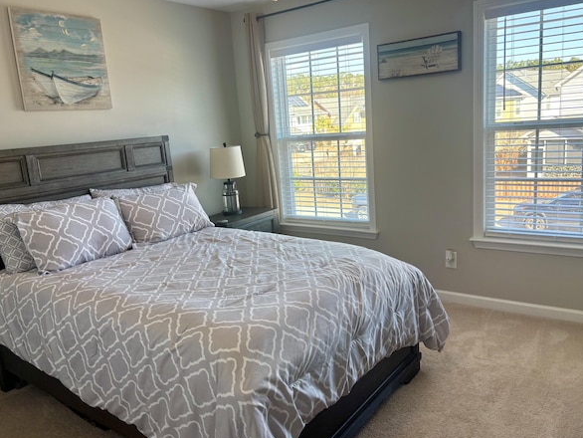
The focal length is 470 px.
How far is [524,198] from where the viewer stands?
10.4 ft

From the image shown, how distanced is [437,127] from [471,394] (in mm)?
1811

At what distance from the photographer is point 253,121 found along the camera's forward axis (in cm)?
426

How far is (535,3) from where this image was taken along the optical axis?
287 cm

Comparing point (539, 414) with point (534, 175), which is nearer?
point (539, 414)

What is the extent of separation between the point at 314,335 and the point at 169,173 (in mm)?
2289

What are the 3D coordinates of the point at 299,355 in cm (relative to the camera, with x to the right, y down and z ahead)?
(3, 49, 170)

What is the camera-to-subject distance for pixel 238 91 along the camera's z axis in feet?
14.2

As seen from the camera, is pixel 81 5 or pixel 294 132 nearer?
pixel 81 5

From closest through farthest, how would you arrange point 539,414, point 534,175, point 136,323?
1. point 136,323
2. point 539,414
3. point 534,175

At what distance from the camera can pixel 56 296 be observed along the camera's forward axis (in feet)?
7.25

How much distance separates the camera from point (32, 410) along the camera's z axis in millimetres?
2544

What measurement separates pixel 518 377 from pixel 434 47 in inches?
84.6

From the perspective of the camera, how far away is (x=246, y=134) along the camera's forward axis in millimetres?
4353

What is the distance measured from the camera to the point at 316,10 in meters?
3.72

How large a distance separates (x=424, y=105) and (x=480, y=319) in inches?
60.5

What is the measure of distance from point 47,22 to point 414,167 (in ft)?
8.68

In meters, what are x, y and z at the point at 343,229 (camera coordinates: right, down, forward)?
(0.44, 0.09, 3.99)

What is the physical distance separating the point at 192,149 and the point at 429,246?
207cm

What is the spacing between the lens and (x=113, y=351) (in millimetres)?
1888

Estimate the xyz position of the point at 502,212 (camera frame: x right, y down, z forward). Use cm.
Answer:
(145, -4, 326)

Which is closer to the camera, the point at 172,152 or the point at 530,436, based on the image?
the point at 530,436

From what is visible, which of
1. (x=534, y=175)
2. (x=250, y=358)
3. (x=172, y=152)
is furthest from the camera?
(x=172, y=152)
